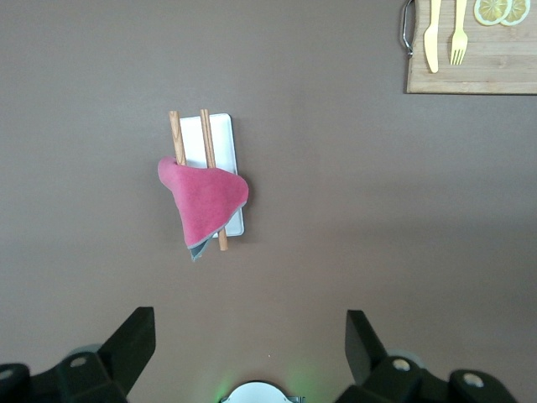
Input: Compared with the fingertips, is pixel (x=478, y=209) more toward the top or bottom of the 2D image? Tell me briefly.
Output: Pixel (x=478, y=209) is nearer the top of the 2D image than the fingertips.
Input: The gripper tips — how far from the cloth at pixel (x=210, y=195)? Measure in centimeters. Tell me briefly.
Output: Roughly 39cm.
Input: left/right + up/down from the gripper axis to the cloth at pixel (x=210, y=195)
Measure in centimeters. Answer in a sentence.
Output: Shift 9cm left and 5cm up.
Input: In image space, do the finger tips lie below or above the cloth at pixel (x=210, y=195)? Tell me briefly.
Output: In the photo, the finger tips are below the cloth at pixel (x=210, y=195).
